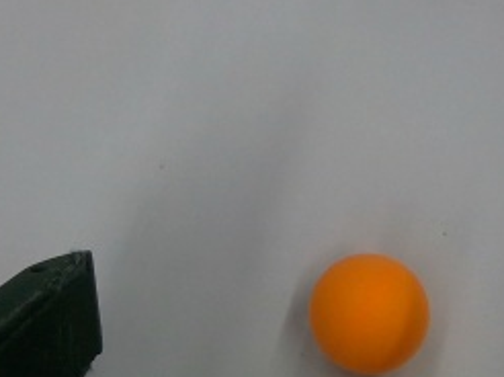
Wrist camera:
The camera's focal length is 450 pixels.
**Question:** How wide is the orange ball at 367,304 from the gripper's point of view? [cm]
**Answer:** 3.9 centimetres or so.

